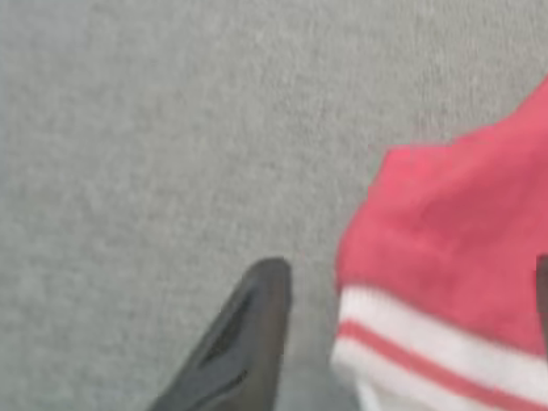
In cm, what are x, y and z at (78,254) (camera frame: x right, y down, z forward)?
(-4.1, 1.1, 14.8)

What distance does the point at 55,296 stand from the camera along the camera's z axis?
14.2 centimetres

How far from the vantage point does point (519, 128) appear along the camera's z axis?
0.130 meters

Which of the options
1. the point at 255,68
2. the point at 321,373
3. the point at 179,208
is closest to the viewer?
the point at 321,373

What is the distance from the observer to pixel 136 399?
0.422ft

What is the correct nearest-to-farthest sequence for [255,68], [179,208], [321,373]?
[321,373] → [179,208] → [255,68]

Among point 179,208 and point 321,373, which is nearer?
point 321,373

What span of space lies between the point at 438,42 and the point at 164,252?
115 millimetres

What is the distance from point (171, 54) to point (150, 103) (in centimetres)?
2.1

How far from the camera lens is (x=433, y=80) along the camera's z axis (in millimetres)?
192

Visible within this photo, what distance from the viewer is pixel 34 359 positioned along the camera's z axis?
0.133 m

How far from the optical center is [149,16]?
203 millimetres

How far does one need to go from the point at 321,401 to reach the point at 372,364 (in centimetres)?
2.8

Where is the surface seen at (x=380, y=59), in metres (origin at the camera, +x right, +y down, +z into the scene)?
(0.033, -0.045, 0.198)

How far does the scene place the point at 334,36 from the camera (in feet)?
0.669

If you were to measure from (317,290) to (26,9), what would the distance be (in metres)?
0.123

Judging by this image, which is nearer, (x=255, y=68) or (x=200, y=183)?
(x=200, y=183)

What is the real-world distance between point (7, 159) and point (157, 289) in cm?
5.1

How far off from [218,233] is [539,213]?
0.072 metres

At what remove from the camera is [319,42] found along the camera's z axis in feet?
0.659

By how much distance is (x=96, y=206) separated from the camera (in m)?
0.156

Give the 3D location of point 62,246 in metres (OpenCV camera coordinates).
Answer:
(-0.044, 0.009, 0.149)
